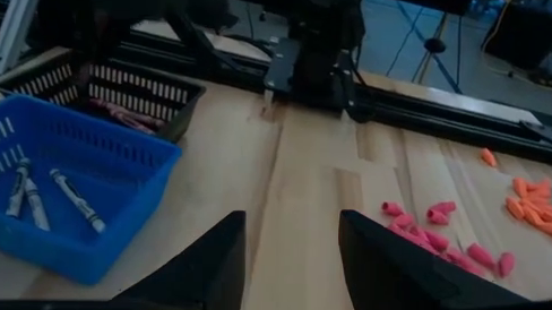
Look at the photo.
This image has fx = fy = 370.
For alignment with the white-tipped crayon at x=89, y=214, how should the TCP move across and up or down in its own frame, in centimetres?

14.0 cm to the left, 7.9 cm down

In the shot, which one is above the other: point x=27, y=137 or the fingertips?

point x=27, y=137

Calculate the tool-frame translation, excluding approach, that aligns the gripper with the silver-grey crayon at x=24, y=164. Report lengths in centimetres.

20.9 cm to the left, 5.5 cm down

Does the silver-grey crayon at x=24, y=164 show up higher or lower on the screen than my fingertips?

higher

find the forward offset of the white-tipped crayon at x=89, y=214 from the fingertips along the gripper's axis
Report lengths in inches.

5.8 in

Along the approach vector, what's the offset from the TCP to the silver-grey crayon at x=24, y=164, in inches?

7.4 in

